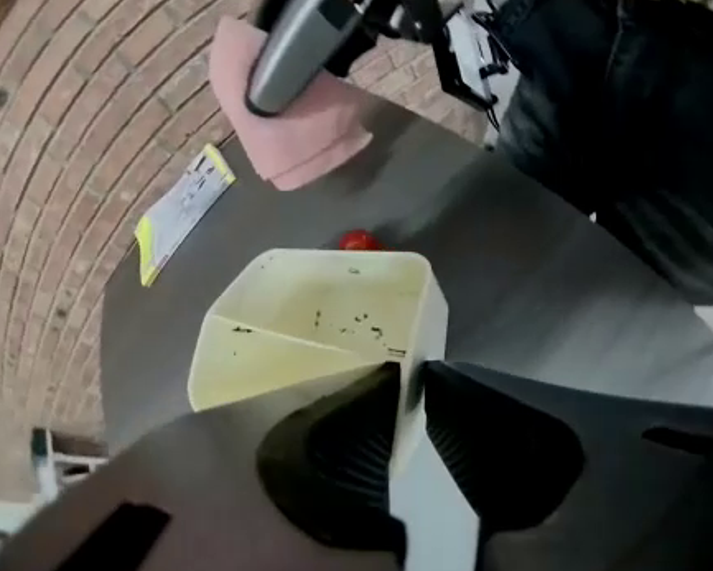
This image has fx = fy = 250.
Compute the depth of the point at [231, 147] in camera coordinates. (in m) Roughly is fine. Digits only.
0.46
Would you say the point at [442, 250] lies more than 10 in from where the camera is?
no
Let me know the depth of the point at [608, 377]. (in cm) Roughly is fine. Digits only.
12
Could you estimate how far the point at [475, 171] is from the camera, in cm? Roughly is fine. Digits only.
21
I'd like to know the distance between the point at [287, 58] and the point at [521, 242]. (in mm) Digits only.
211
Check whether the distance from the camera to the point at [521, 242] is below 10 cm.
no
